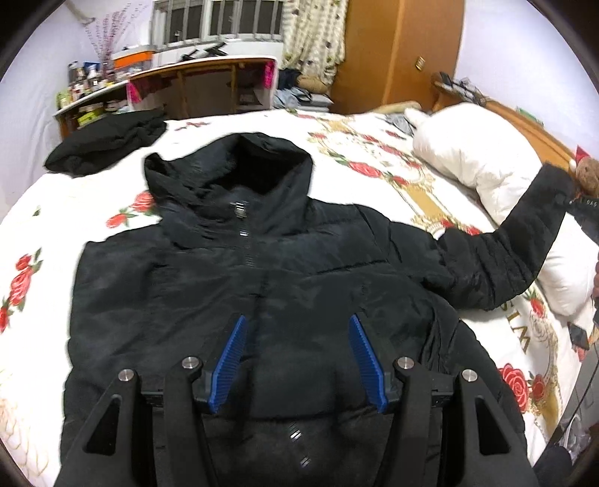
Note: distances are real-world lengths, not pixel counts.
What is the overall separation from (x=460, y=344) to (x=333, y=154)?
22.66 inches

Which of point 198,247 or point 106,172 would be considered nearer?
point 198,247

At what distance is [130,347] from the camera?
0.143 meters

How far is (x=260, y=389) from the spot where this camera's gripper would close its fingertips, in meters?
0.066

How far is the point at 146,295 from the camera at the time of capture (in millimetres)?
176

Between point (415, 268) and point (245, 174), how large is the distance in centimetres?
30.3

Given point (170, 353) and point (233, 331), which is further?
point (170, 353)

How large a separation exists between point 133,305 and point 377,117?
1353mm

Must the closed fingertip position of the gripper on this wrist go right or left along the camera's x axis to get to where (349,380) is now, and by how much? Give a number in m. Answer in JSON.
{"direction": "right", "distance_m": 0.041}

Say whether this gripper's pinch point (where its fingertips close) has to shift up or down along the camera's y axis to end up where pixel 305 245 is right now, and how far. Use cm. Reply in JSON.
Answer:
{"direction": "up", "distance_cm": 5.0}

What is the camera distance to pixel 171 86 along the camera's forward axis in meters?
1.138

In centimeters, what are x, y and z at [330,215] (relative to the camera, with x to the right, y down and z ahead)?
(4.9, -6.1, 32.6)

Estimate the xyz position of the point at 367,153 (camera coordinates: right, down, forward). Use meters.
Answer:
(0.230, -0.333, 0.661)

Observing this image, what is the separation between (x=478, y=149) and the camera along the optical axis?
458 millimetres

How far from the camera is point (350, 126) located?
904 millimetres

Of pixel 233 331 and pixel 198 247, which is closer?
pixel 233 331

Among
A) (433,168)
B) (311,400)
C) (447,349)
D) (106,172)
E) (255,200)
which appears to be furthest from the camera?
(433,168)

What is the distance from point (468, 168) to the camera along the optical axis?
20.14 inches

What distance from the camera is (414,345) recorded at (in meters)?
0.180

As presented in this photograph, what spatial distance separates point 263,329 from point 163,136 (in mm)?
837

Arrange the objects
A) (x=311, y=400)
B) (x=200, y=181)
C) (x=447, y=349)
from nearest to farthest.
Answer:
1. (x=311, y=400)
2. (x=447, y=349)
3. (x=200, y=181)

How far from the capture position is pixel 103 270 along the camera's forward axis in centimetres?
17.7

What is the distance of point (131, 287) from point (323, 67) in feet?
6.289

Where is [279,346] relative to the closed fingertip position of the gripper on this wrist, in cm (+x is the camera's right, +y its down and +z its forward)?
(-1.3, 3.3, 3.6)

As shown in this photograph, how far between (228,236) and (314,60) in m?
1.799

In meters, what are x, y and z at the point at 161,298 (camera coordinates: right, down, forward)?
(-0.119, 0.036, 0.178)

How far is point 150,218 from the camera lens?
341mm
